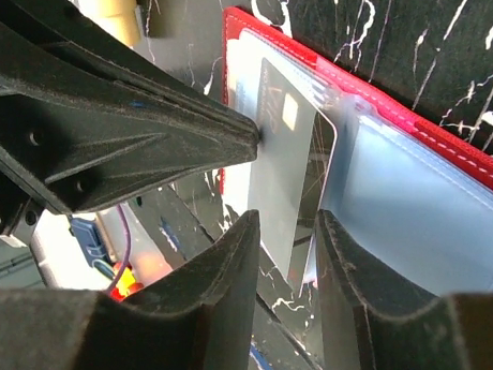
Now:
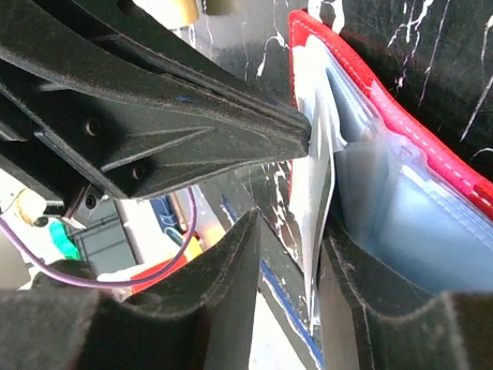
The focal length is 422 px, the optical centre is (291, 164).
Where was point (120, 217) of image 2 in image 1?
[35, 256]
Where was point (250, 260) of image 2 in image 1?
on the gripper
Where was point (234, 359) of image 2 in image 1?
on the gripper
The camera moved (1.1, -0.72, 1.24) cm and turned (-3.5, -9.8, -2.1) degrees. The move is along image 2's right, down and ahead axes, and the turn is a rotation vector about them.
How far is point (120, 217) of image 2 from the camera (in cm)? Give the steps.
Same point in image 1: (35, 256)
Lens distortion: small
With the camera's turn undone = (35, 256) rotated by (3.5, 9.8, 2.1) degrees = (125, 216)
Shift in x = 125 - 120 = 5 px, too small to triangulate
Depth by eye ≈ 279.4 cm
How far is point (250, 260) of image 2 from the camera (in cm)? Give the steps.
Same point in image 1: it moves with the camera, so can't triangulate
Depth by eye ≈ 11.0 cm
